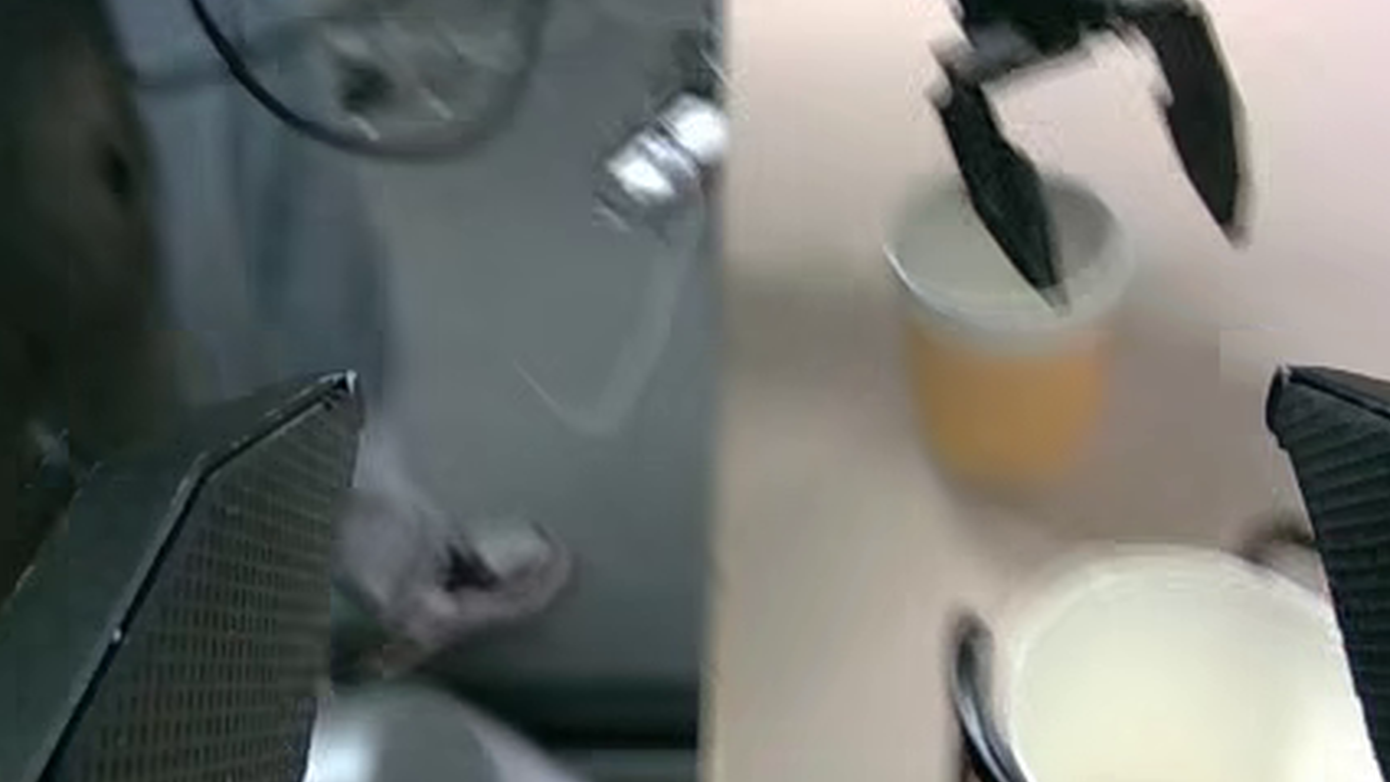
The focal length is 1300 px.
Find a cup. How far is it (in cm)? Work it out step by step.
Position in the image: (1005, 358)
Endpoints: (907, 336), (1109, 329)
Apparent size = √((1109 − 907)² + (336 − 329)²) = 202 px
Physical size ≈ 5.9 cm
Depth = focal length × physical size ÷ apparent size = 1300 × 5.9 ÷ 202 = 38.0 cm
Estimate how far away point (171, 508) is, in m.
0.072
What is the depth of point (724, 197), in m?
0.554
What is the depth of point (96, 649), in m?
0.063
